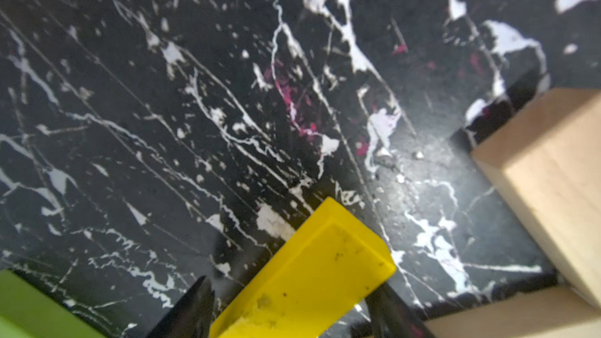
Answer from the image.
Input: gripper to the tan block at pixel (553, 160): go left or go right?
Output: right
Input: gripper to the yellow block at pixel (333, 262): go left or go right?
Output: right
Input: gripper to the green block at pixel (30, 334): go left or go right?
Output: left
Input: Looking at this wrist-camera photo, should the end effector go up or down to be pointed right at the green block at pixel (30, 334)?
Output: down
Input: How far up or down in the gripper frame must the TCP shift to be aligned with the tan block at pixel (553, 160) in m? Number only. Use signs: + is up.
Output: 0.060
